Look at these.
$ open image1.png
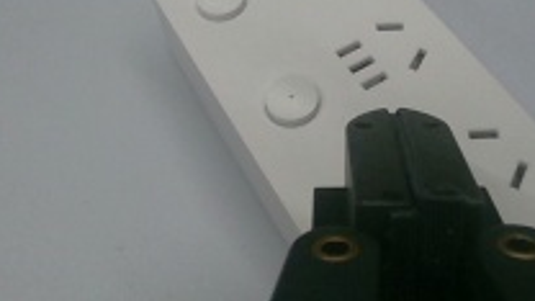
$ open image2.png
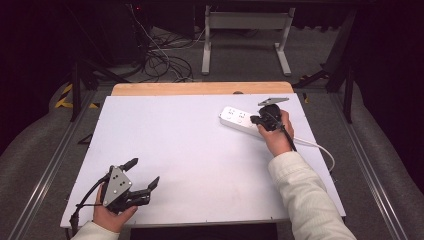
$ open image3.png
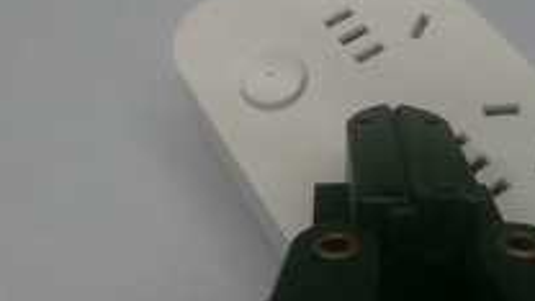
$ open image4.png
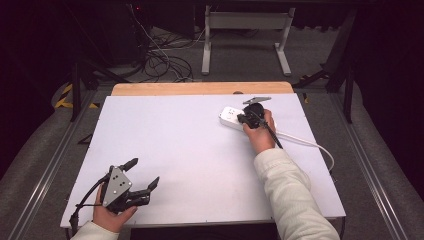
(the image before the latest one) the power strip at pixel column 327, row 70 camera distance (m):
0.124
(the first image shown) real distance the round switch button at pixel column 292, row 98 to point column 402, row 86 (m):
0.030
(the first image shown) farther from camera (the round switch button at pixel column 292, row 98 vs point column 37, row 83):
point column 37, row 83
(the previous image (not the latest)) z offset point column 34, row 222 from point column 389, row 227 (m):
0.082
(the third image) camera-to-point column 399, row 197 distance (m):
0.071
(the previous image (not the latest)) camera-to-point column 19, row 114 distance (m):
0.168
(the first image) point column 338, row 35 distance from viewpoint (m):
0.156
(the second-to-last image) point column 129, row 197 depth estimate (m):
0.152
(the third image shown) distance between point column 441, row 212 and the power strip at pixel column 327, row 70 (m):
0.062
